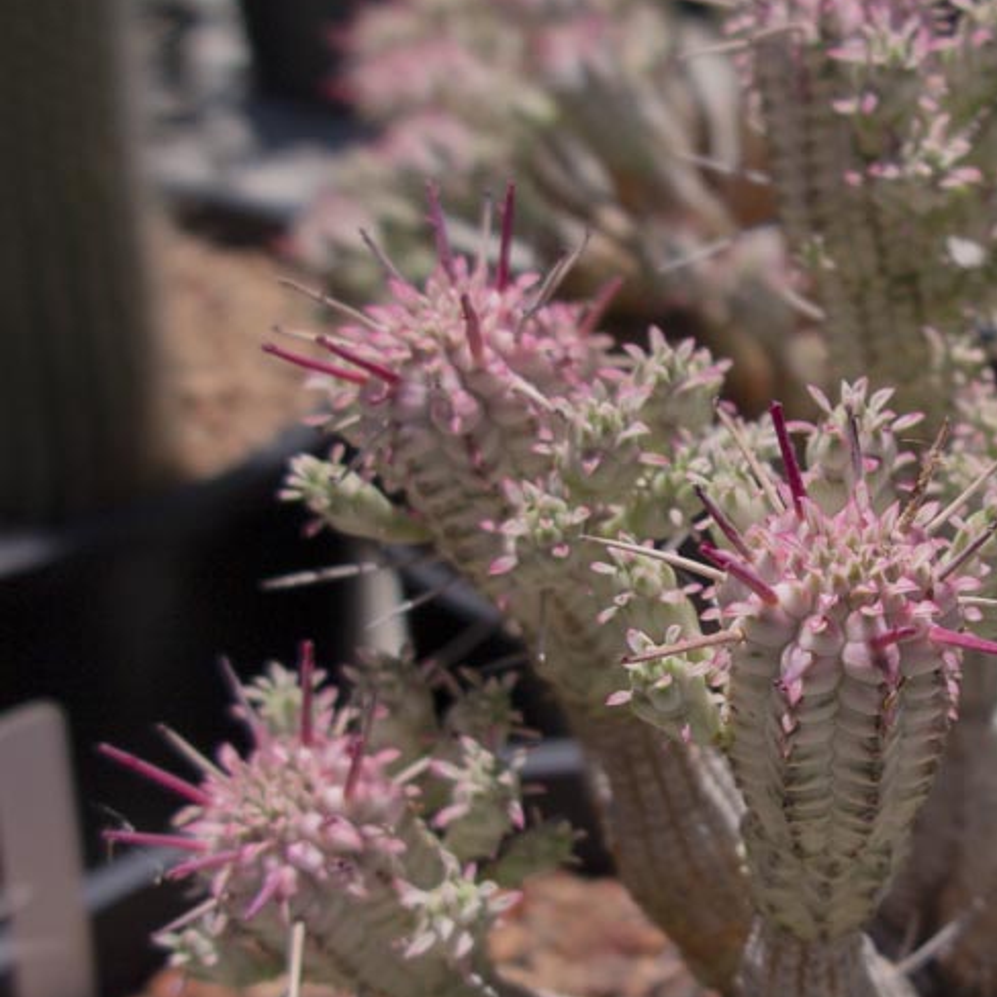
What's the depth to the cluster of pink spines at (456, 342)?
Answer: 18.7in
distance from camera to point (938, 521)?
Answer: 17.2in
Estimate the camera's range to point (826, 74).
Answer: 20.5in
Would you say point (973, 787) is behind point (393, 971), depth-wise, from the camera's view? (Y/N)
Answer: Y
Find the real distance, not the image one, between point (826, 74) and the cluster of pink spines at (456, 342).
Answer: 4.3in
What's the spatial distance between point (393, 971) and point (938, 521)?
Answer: 6.2in
